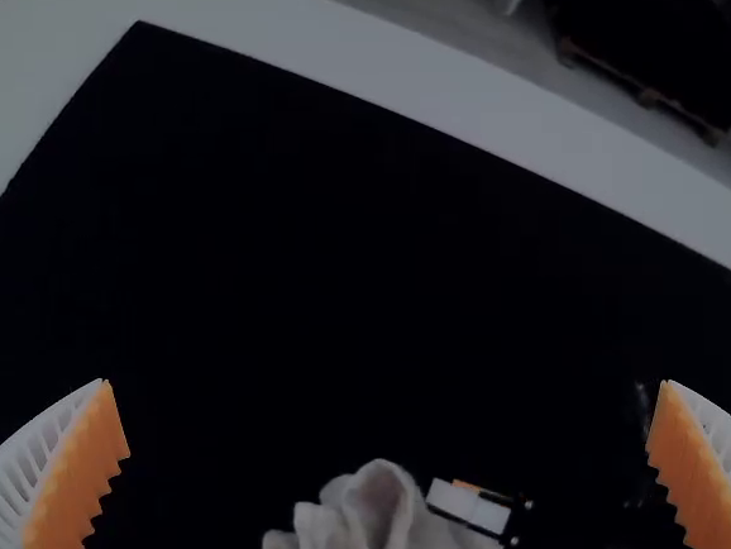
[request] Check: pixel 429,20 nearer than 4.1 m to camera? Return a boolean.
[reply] true
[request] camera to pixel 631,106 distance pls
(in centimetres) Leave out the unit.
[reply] 304.6
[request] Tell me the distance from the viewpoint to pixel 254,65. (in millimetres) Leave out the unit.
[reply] 790
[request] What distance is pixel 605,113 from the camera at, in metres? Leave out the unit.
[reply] 2.852
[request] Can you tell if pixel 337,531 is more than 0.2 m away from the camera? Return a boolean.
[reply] true
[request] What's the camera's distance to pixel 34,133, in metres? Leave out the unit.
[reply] 0.599
